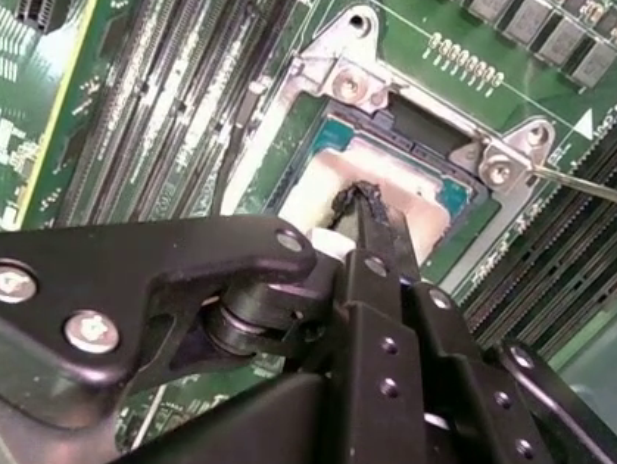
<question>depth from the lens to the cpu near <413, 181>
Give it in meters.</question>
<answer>0.158 m</answer>
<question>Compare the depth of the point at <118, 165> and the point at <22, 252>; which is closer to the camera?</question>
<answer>the point at <22, 252></answer>
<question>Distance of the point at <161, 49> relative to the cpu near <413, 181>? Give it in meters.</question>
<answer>0.073 m</answer>
